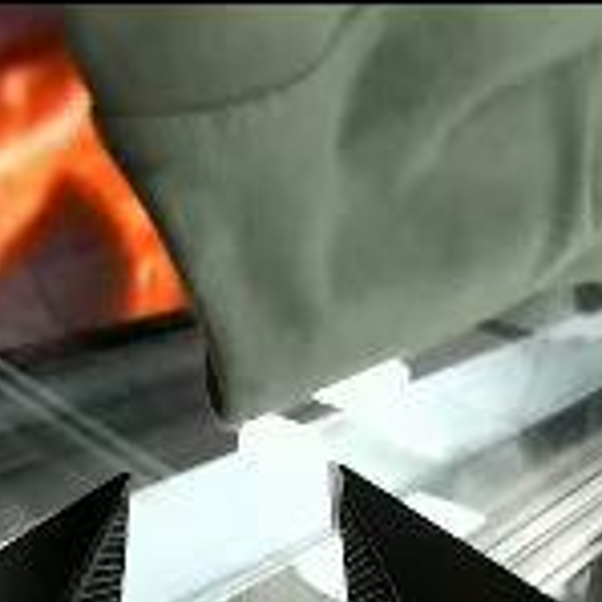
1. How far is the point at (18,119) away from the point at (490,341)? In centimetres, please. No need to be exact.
approximately 20 cm
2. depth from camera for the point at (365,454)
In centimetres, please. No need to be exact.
approximately 28 cm
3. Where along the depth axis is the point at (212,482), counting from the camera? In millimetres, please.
approximately 231 mm
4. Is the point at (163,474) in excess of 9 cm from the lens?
yes
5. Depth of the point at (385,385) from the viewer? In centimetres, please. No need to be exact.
approximately 28 cm
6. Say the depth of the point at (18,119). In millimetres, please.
approximately 159 mm
